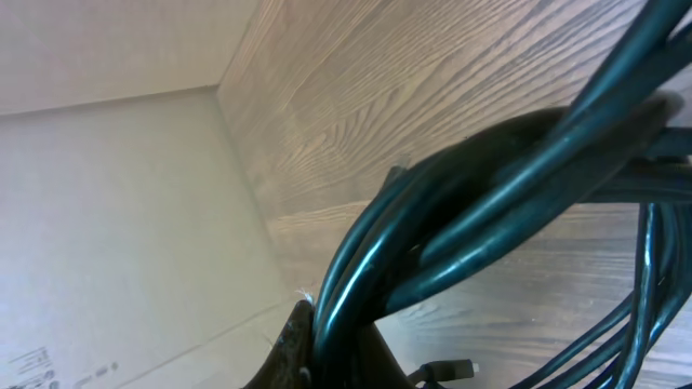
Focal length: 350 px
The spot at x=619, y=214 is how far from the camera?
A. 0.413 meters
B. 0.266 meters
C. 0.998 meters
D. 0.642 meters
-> B. 0.266 meters
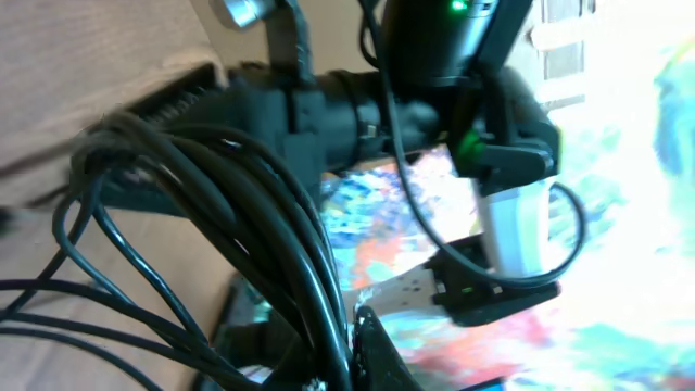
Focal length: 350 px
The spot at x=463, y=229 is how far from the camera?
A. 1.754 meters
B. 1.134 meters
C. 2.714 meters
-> B. 1.134 meters
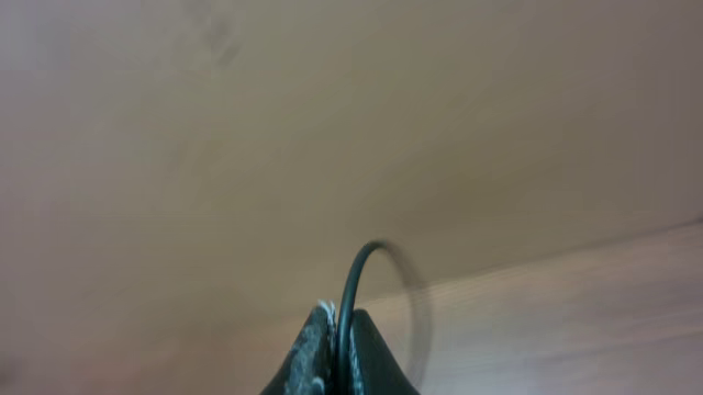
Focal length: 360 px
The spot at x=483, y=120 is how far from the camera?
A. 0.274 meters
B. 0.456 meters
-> B. 0.456 meters
